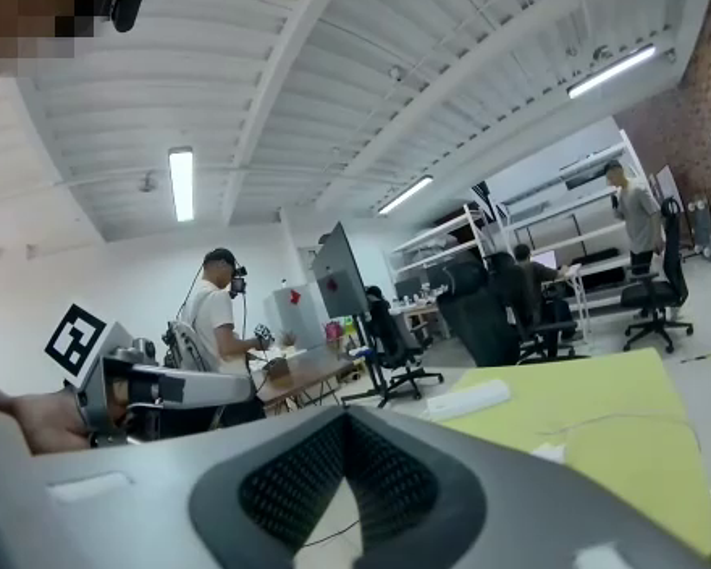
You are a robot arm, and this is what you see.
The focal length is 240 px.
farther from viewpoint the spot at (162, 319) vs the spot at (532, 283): spot at (162, 319)
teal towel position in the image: can't see any teal towel
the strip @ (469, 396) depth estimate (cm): 58
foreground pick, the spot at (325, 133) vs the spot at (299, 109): spot at (299, 109)
